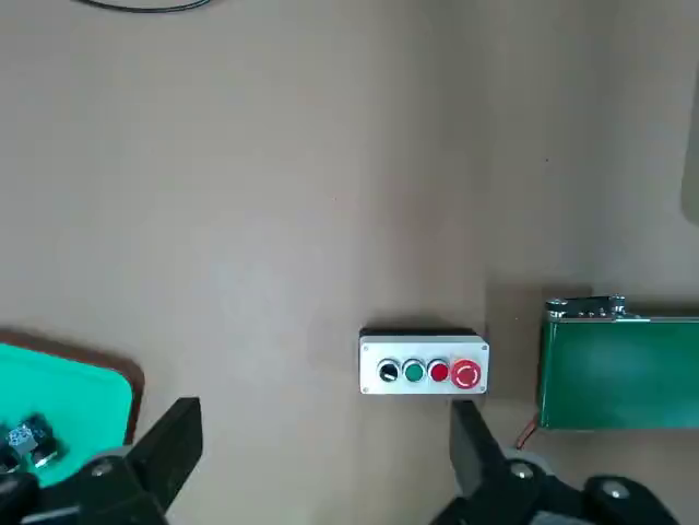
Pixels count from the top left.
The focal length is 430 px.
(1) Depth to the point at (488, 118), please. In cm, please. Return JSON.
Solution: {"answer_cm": 57.9}
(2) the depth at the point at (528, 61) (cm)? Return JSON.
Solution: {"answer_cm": 56.8}
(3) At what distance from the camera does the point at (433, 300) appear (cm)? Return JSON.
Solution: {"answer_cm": 61.6}
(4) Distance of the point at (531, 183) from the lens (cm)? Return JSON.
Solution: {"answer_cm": 59.3}
